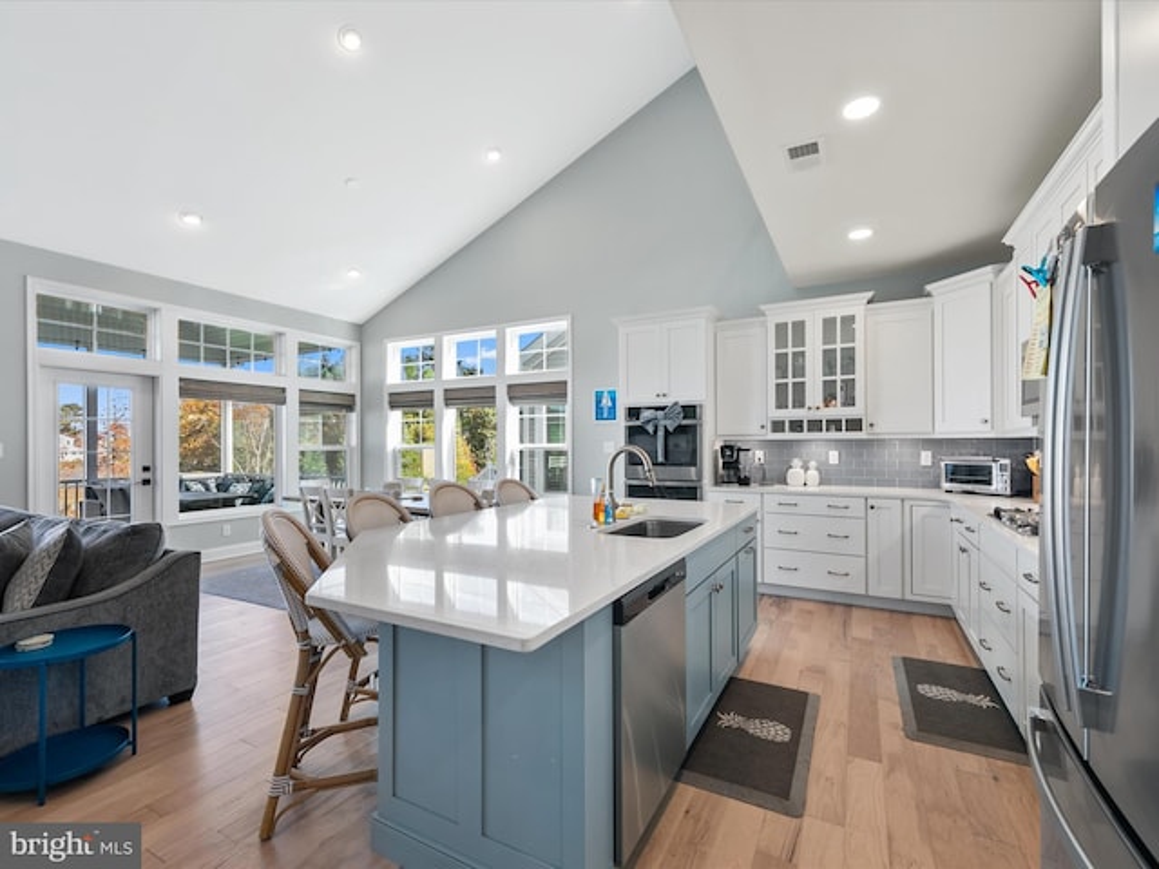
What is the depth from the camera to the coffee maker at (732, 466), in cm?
484.4
